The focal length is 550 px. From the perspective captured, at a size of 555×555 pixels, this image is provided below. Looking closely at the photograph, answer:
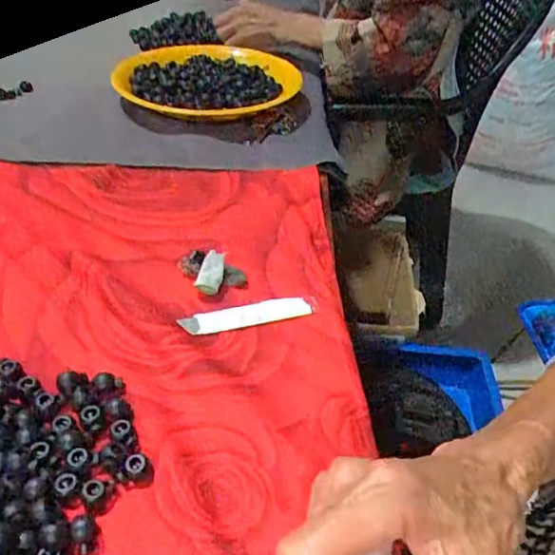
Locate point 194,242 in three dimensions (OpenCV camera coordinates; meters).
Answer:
(-0.075, -0.031, 0.490)

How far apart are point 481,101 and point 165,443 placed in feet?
2.513

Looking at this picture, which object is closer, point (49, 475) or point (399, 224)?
point (49, 475)

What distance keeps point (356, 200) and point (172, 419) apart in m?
0.599

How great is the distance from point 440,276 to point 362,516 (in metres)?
0.902

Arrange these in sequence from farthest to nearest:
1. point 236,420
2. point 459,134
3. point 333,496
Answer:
point 459,134 > point 236,420 > point 333,496

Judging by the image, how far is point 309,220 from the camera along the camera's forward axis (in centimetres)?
51.9

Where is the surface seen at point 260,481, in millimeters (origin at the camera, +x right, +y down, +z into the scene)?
(-10, 120, 322)

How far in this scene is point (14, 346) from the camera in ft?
1.316

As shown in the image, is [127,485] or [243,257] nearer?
[127,485]

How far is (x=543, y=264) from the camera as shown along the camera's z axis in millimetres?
1720

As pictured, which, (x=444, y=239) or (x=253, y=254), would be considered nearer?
(x=253, y=254)

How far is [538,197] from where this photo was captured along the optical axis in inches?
62.22

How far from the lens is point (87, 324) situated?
0.411 meters

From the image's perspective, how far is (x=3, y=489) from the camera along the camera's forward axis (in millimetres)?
296

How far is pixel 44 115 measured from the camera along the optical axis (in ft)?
2.317

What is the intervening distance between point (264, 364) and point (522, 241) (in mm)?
1480

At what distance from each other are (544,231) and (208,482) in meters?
1.600

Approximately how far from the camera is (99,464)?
12.38 inches

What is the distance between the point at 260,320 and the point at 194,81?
1.224 ft

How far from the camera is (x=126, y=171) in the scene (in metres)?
0.564

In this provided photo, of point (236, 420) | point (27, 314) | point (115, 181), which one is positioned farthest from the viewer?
point (115, 181)

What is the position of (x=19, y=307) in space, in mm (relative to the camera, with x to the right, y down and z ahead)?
(-199, 23, 421)
